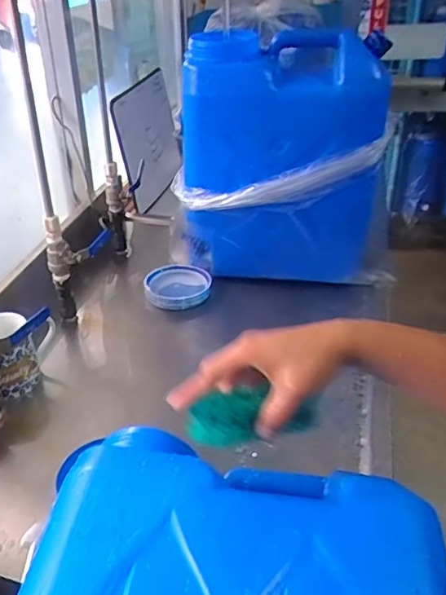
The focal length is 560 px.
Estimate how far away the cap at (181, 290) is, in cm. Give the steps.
Opposite edges: (142, 283), (212, 283)
True size ≈ 13.0 cm
Size in the image = 212 - 142 = 70 px
Depth = focal length × true size / size in the image = 560 × 13.0 / 70 = 104.0 cm
